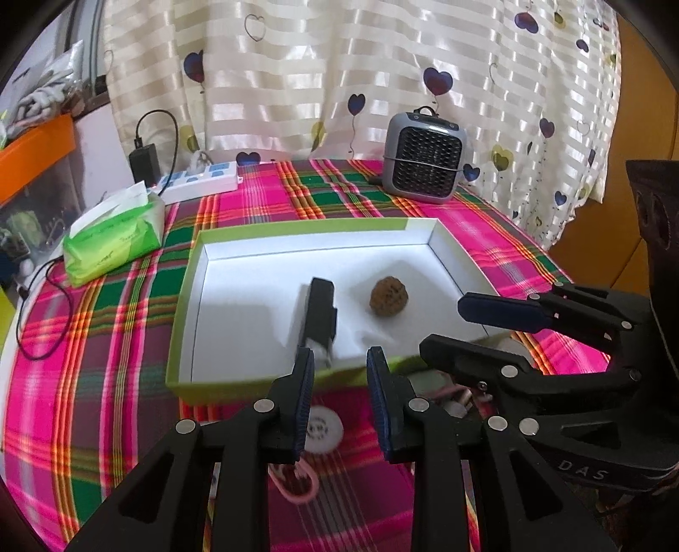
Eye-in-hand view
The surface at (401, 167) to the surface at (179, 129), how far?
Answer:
About 37.0 centimeters.
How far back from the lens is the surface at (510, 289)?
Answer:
About 24.7 centimeters.
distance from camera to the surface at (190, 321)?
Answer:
About 16.6 centimeters.
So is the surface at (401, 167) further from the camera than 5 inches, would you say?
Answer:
Yes.
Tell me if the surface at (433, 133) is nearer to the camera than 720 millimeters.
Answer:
Yes.
